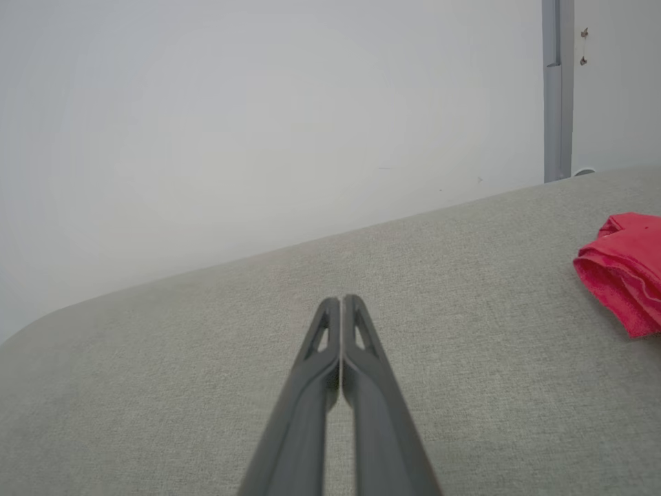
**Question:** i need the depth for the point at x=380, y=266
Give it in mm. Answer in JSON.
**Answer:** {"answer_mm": 344}

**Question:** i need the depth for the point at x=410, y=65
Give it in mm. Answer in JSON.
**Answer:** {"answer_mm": 485}

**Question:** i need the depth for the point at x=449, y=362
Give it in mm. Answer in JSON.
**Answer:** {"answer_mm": 228}

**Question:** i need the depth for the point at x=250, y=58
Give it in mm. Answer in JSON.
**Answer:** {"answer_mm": 491}

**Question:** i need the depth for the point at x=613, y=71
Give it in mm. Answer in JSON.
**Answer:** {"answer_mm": 484}

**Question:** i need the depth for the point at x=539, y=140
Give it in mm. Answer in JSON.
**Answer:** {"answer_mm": 531}

